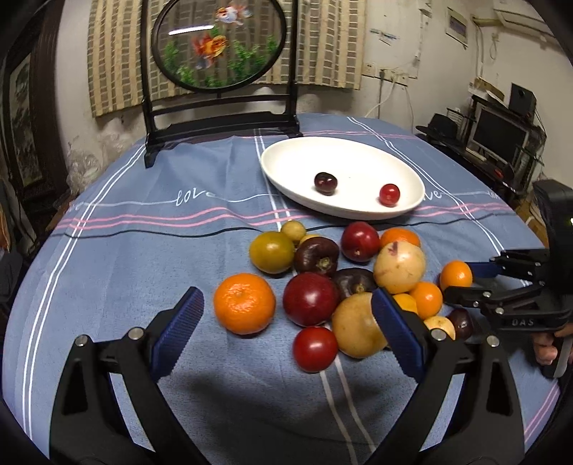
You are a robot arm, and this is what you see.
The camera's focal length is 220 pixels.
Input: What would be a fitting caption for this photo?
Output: A robotic gripper reaches toward a colourful pile of round, fruit-like items on a covered table.
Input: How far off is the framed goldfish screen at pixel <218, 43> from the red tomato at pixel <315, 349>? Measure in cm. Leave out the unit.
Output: 54.2
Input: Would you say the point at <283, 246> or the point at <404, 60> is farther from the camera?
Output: point at <404, 60>
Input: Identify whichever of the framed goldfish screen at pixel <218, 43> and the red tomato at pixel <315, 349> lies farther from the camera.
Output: framed goldfish screen
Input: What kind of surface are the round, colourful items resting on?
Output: They are resting on a table covered with a blue-grey striped cloth.
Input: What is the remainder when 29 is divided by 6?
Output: The remainder is 5, because 6 times 4 is 24.
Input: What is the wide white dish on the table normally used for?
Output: Holding or serving food
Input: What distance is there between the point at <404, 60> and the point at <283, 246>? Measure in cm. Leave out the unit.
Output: 144.7
